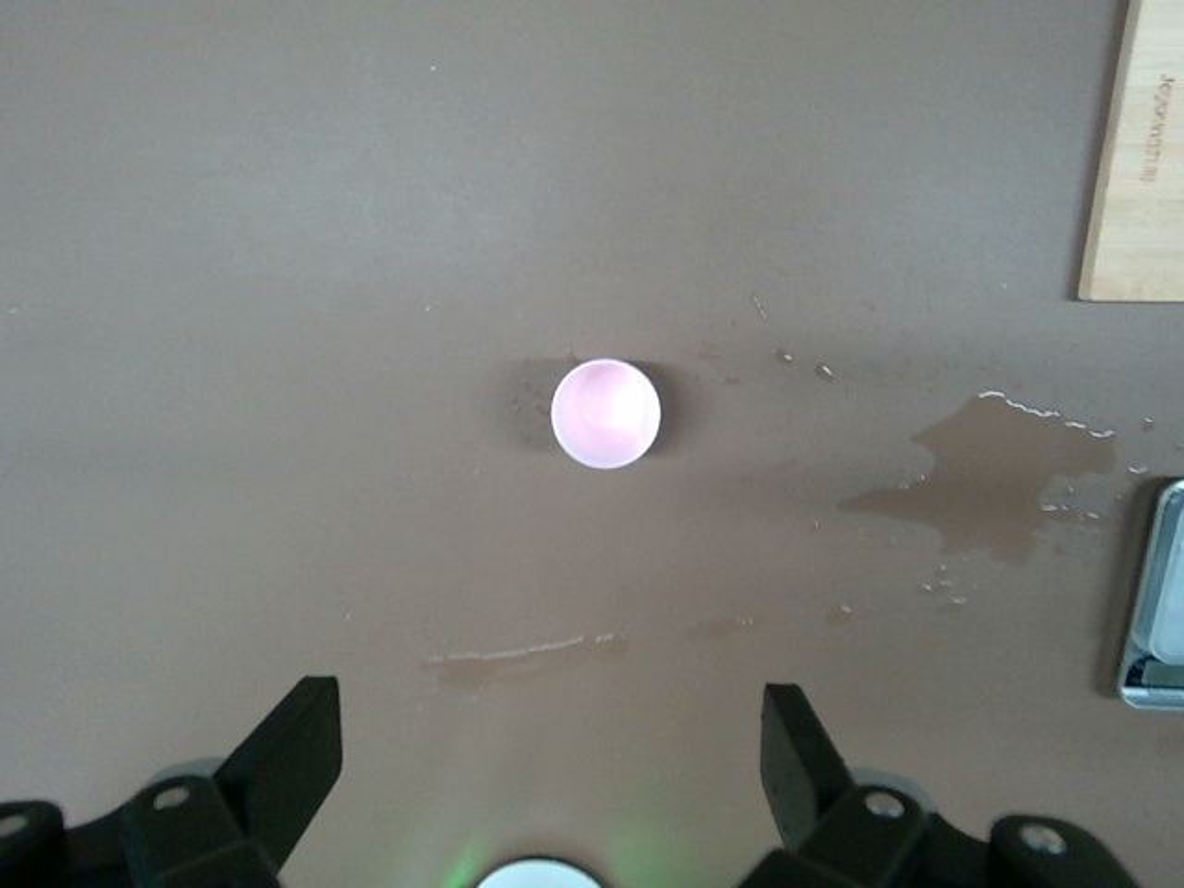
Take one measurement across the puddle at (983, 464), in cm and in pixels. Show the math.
Real span ≈ 13.4 cm
Opposite edges: (953, 552), (1007, 399)
Apparent span = √((1007 − 953)² + (552 − 399)²) = 162 px
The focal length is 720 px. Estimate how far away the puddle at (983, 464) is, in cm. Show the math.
Depth = focal length × real span ÷ apparent span = 720 × 13.4 ÷ 162 = 59.6 cm
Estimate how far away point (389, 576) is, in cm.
63.1
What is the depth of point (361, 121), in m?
0.54
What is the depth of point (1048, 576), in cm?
60.6
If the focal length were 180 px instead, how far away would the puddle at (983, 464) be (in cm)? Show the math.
Depth = focal length × real span ÷ apparent span = 180 × 13.4 ÷ 162 = 14.9 cm
